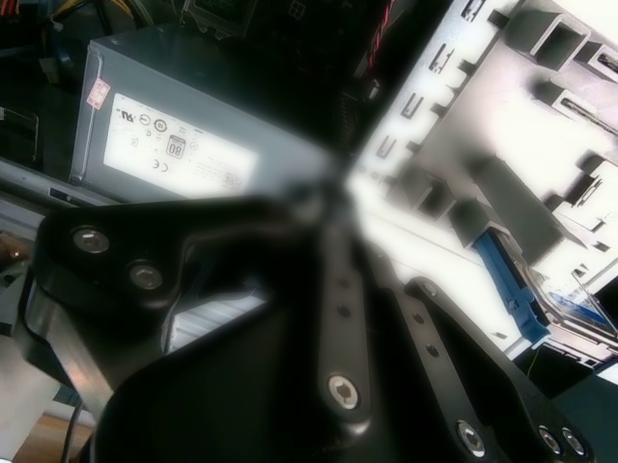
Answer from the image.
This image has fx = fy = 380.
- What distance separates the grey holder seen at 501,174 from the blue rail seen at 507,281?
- 9.6 cm
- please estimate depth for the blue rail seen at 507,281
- About 30.9 cm from the camera.
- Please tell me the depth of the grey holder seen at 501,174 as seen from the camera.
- I'd say 33.6 cm.
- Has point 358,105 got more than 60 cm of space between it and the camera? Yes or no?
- No
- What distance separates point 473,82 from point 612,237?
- 24.3 cm or so.
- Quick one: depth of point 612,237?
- 40.4 cm.
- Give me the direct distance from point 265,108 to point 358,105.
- 12.8 cm or so.
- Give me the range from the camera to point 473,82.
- Approximately 32.3 cm.
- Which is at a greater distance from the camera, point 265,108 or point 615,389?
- Point 615,389 is further away.
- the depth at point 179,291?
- 7.4 cm.
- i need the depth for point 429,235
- Estimated at 41.4 cm.
